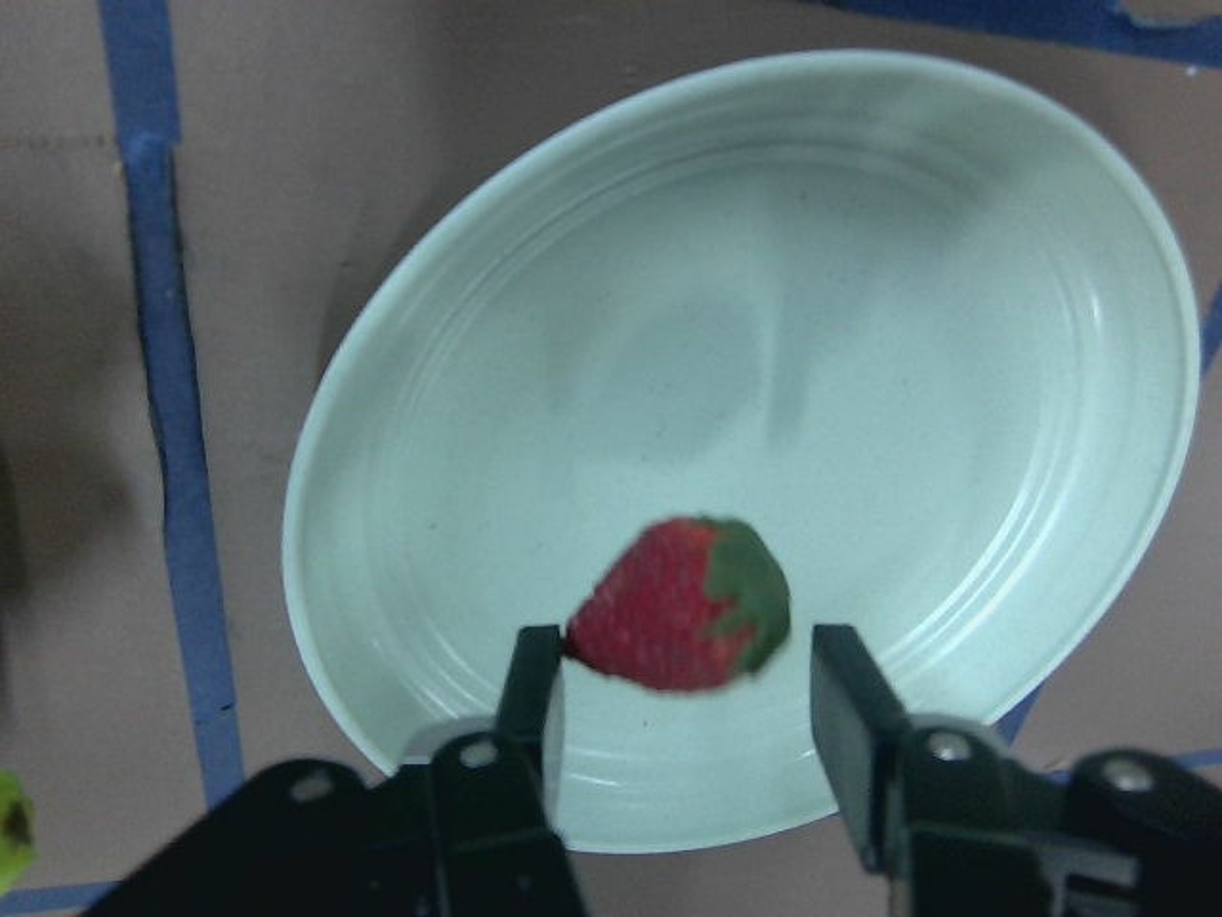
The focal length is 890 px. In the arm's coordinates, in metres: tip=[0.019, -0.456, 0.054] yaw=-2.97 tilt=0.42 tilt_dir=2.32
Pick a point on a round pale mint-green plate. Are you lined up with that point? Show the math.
Round pale mint-green plate: at (850, 300)
Where the gripper would land: (628, 515)
Offset right in the image ≈ 0.048 m
Offset up in the image ≈ 0.045 m
Image right, in the arm's axes = (cos(yaw), sin(yaw)) = (cos(-2.97), sin(-2.97)) = (-0.985, -0.171)
Image up, in the arm's axes = (-sin(yaw), cos(yaw)) = (0.171, -0.985)
Move = offset right × image right + offset up × image up = 0.048 × (-0.985, -0.171) + 0.045 × (0.171, -0.985) = (-0.040, -0.053) m
Goal = tip + move = (0.019, -0.456) + (-0.040, -0.053) = (-0.021, -0.509) m
Distance to move = √((-0.040)² + (-0.053)²) = 0.066 m
Lined up (within 0.02 m)? 0.066 ≥ 0.02, so no
